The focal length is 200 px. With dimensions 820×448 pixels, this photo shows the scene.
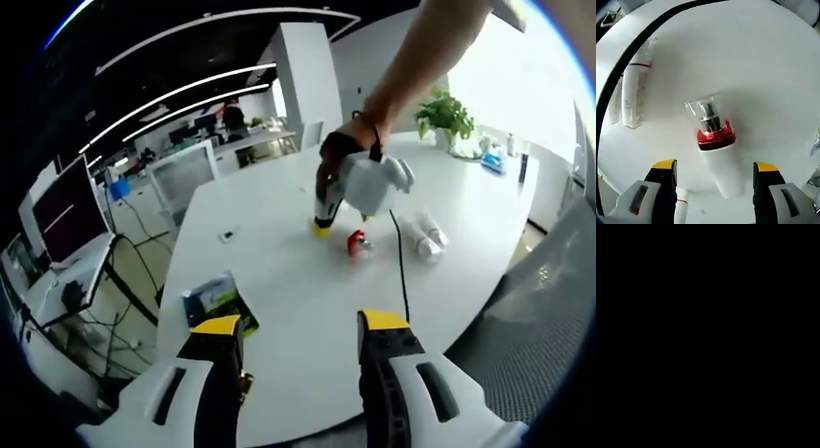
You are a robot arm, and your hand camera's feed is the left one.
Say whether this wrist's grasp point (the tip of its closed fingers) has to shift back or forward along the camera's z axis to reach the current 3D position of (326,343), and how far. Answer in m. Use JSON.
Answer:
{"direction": "forward", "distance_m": 0.099}

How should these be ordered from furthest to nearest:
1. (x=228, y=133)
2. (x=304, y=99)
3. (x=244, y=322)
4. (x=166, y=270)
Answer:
(x=228, y=133)
(x=304, y=99)
(x=166, y=270)
(x=244, y=322)

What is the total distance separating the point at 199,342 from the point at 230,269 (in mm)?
324

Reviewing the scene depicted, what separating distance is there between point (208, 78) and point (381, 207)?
525.8cm

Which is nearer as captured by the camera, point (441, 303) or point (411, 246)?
point (441, 303)

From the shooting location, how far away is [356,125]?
0.259 meters

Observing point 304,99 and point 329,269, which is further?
point 304,99

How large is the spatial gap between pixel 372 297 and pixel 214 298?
26.8cm

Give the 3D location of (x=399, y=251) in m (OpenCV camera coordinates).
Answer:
(0.181, 0.051, 0.334)

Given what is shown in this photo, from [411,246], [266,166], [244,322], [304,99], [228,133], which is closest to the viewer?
[244,322]

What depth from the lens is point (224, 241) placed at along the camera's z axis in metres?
0.470

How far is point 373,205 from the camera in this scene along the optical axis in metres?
0.237

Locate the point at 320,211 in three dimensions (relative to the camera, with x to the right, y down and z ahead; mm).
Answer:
(30, -21, 321)

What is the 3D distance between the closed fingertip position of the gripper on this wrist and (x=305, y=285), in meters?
0.198

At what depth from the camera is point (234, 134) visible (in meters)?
3.474

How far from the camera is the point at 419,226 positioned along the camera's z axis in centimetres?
34.0

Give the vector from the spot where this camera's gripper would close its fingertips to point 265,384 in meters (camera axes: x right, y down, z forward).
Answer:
(-0.042, 0.148, 0.058)

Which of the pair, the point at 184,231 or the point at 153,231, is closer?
the point at 184,231

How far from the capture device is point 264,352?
0.733 feet

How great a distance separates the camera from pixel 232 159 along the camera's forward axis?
223.2 centimetres

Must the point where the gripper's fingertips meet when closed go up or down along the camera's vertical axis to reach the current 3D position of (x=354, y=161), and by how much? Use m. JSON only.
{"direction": "up", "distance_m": 0.125}

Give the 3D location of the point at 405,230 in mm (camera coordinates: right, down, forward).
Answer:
(202, 12, 348)

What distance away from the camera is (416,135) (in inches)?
48.66

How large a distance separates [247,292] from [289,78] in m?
3.010

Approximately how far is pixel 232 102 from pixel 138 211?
176.93 inches

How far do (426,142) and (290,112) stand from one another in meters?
2.320

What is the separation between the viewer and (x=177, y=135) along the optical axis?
4.231m
